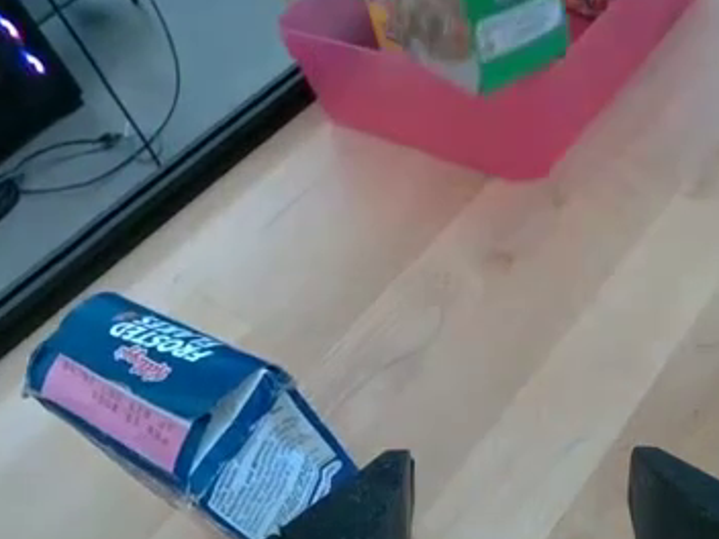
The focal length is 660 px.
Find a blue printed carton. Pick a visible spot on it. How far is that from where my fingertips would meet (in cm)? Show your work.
Where the fingertips would meet: at (518, 471), depth ≈ 11.0 cm
Blue printed carton: at (195, 411), depth ≈ 16.7 cm
Ahead = object depth − fingertip depth = 16.7 − 11.0 = 5.7 cm
Right of the fingertips ≈ -7.6 cm
Down from the fingertips ≈ -0.5 cm
Total distance = √(ahead² + right² + down²) = √(5.7² + (-7.6)² + (-0.5)²) = 9.5 cm
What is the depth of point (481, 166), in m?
0.376
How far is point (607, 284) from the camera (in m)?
0.320
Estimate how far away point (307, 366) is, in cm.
32.3
